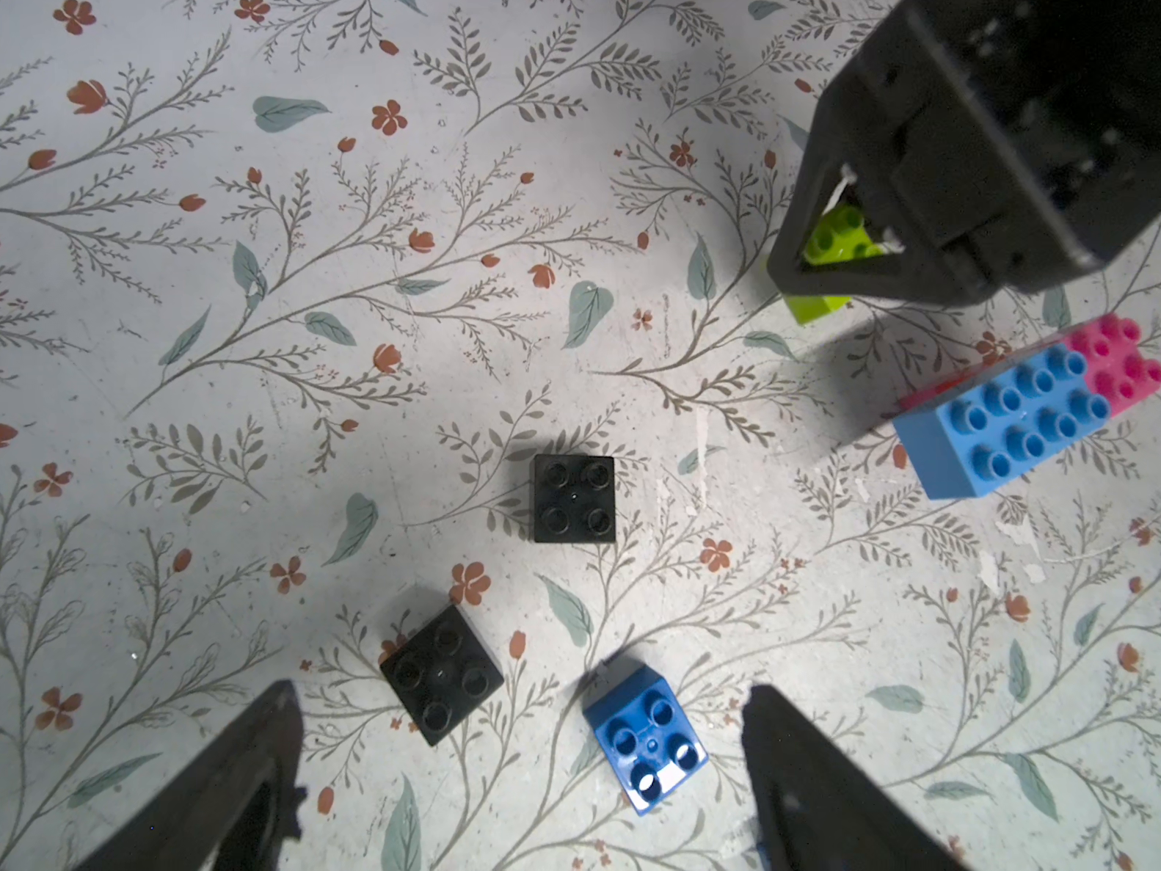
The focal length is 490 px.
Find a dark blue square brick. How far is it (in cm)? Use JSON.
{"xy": [646, 737], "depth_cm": 17.4}
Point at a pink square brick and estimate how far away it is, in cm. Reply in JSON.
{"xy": [1121, 363], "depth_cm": 18.3}
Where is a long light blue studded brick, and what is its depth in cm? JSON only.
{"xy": [999, 424], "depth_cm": 17.1}
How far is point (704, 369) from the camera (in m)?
0.226
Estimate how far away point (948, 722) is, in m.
0.209
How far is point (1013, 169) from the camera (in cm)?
10.3
